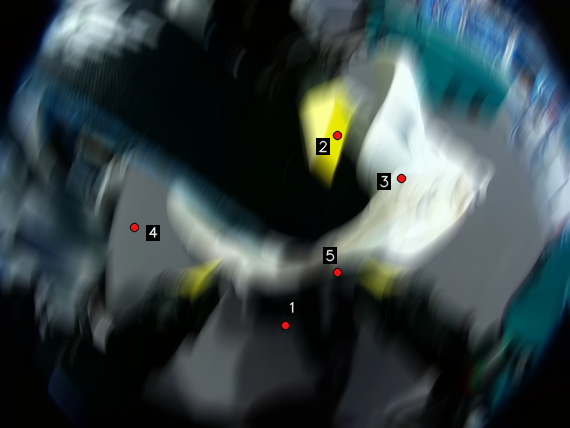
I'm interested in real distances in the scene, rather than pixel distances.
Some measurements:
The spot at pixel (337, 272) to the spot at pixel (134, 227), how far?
281 mm

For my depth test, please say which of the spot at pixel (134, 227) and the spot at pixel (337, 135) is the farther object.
the spot at pixel (134, 227)

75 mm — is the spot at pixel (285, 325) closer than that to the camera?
no

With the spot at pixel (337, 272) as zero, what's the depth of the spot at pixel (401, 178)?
-98 mm

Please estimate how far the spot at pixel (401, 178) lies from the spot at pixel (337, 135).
37 mm

